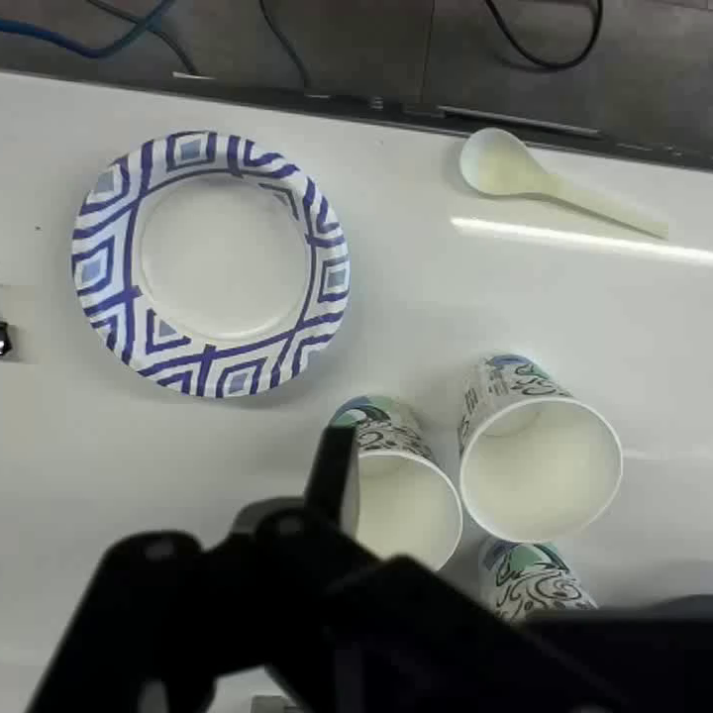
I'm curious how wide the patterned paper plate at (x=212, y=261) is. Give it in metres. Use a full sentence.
In reality, the patterned paper plate at (x=212, y=261) is 0.150m wide.
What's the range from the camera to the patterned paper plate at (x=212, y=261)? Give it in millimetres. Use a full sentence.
The patterned paper plate at (x=212, y=261) sits 437mm from the camera.
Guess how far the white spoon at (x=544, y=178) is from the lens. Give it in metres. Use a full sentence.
The white spoon at (x=544, y=178) lies at roughly 0.438m from the camera.
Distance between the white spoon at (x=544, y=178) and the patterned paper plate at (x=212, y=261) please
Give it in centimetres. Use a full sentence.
The Euclidean distance from the white spoon at (x=544, y=178) to the patterned paper plate at (x=212, y=261) measures 20.6cm.
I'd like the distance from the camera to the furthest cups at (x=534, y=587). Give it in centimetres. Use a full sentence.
In this image, the depth of the furthest cups at (x=534, y=587) is roughly 44.9cm.
